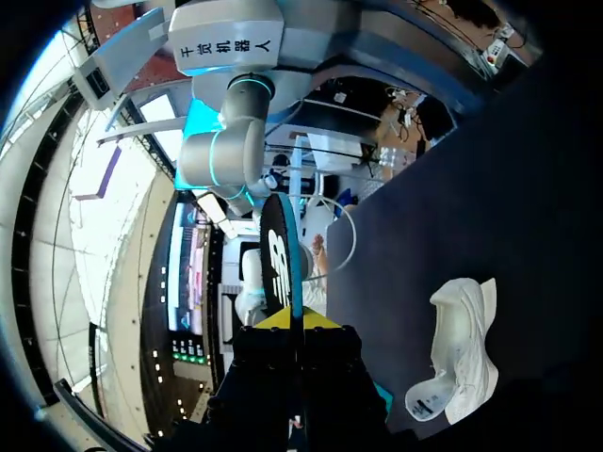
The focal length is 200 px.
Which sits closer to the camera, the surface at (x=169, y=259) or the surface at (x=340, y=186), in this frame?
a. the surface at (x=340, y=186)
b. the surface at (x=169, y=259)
a
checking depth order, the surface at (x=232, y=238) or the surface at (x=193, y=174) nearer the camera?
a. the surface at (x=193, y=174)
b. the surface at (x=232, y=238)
a
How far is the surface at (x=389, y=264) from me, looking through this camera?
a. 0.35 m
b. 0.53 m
b
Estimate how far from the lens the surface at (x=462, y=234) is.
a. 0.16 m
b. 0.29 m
b
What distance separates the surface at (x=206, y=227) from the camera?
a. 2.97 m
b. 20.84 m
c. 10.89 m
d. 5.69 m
d
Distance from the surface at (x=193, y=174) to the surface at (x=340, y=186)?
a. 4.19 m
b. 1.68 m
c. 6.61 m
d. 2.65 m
d
